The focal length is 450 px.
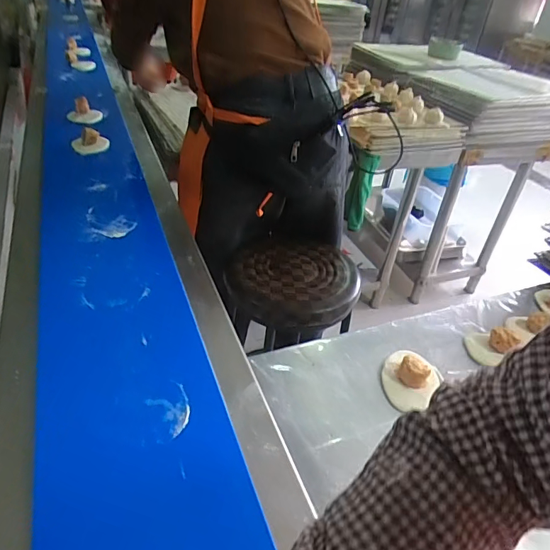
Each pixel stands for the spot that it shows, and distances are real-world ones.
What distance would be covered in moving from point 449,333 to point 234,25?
2.592 ft

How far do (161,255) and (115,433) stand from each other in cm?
34.0

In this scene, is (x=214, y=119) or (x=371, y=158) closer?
(x=214, y=119)

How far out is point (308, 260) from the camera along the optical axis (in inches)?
43.31

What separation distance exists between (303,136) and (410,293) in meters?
1.24

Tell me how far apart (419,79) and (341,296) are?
118.0cm

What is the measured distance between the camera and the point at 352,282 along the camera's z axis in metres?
1.07

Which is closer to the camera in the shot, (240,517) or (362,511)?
(362,511)

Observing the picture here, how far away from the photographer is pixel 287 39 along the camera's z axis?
93.5cm

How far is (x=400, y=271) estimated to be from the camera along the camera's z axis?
1943 millimetres

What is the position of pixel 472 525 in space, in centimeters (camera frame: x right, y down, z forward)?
(11.9, 15.0, 26.8)

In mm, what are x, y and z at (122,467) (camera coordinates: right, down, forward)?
(-156, 196, 455)

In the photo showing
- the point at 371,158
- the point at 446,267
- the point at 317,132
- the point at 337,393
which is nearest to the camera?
the point at 337,393

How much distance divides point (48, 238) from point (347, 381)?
1.798ft

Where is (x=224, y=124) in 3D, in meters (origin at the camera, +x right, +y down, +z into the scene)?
(-0.105, -0.313, 0.928)

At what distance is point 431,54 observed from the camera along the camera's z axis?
2005 millimetres

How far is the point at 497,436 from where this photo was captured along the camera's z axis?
0.894 feet

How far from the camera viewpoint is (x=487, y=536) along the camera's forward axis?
273mm

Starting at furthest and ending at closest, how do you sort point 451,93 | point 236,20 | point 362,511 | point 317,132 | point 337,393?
point 451,93 > point 236,20 > point 317,132 > point 337,393 > point 362,511

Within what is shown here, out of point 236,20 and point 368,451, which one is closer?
point 368,451

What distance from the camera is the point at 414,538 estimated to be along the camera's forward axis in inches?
10.30

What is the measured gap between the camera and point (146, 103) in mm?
1394

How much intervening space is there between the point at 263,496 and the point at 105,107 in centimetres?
125.9
